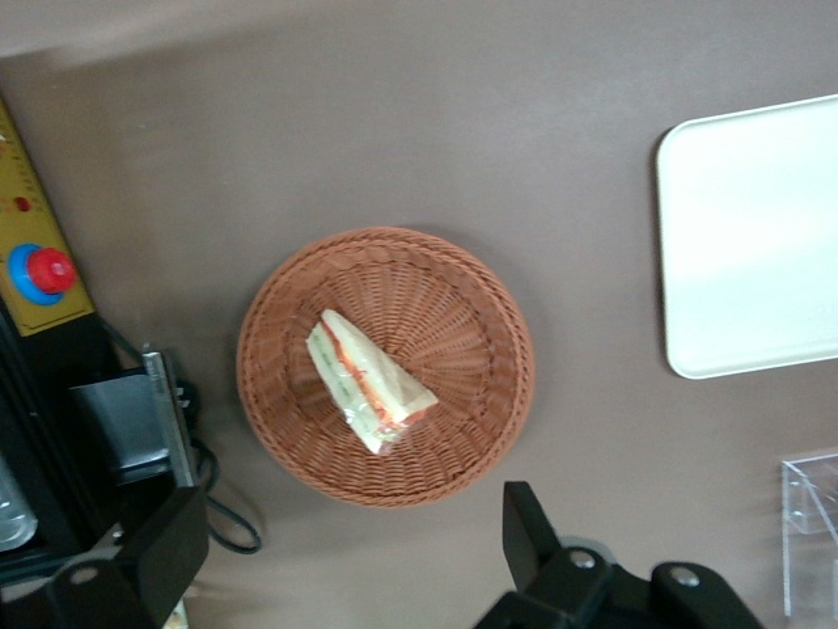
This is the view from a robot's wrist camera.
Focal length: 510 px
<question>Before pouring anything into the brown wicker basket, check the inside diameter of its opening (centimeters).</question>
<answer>27.4 cm</answer>
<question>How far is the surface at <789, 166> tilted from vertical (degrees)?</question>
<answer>90°</answer>
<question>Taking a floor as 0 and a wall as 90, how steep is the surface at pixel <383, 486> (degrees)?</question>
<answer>58°</answer>
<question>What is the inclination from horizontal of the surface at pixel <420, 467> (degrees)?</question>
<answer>49°</answer>
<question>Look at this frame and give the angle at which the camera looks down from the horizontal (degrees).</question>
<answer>76°</answer>
